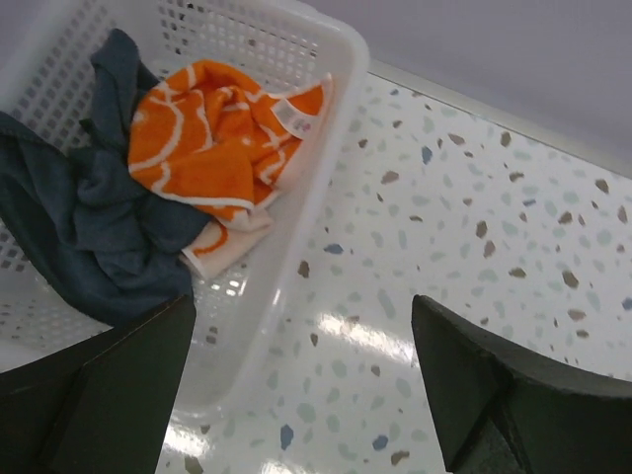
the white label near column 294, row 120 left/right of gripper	left
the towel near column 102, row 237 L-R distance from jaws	left by 18.1cm
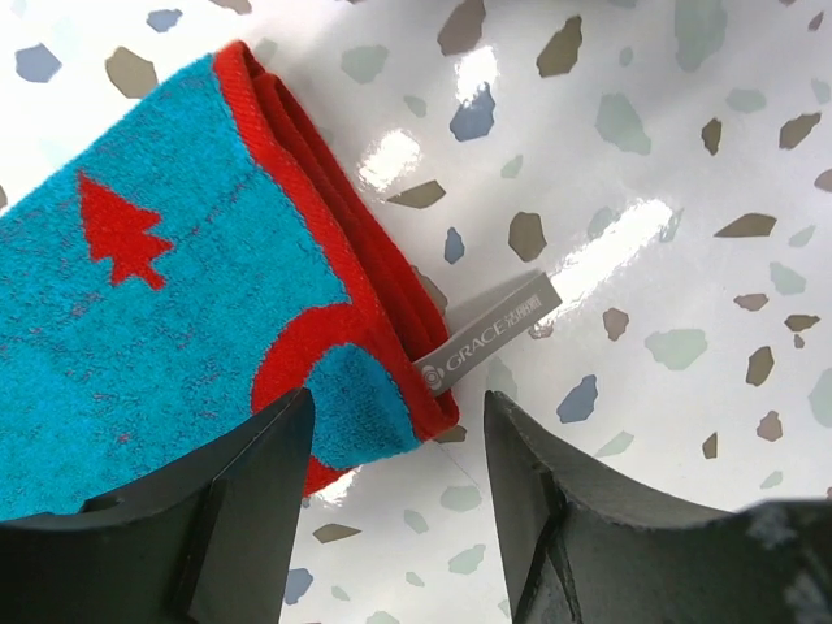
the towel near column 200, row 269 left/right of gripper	left
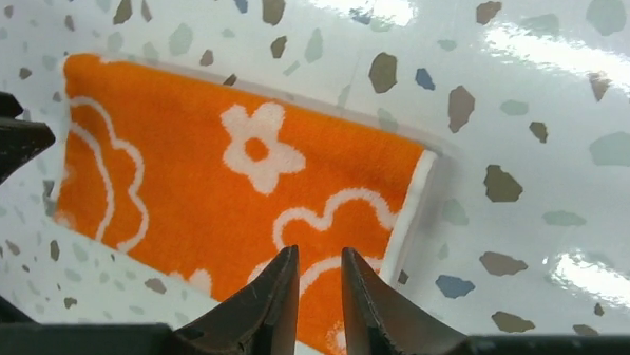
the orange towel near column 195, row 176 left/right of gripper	left
